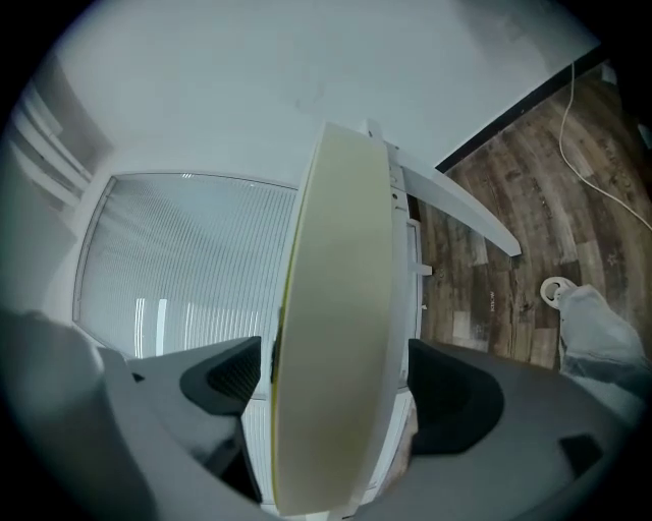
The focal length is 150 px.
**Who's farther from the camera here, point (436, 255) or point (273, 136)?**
point (436, 255)

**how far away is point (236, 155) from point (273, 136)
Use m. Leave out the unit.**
0.221

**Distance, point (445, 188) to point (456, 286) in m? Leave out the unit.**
0.698

